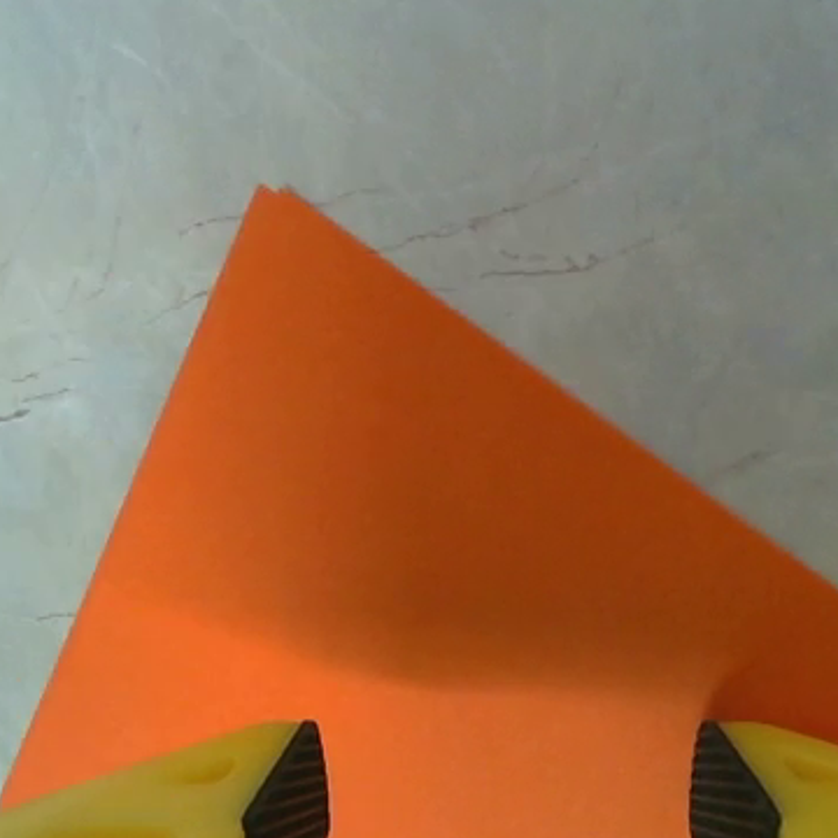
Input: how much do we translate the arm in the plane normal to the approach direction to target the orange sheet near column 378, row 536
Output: left: 14 millimeters / up: 18 millimeters
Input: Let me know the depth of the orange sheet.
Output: 98 millimeters
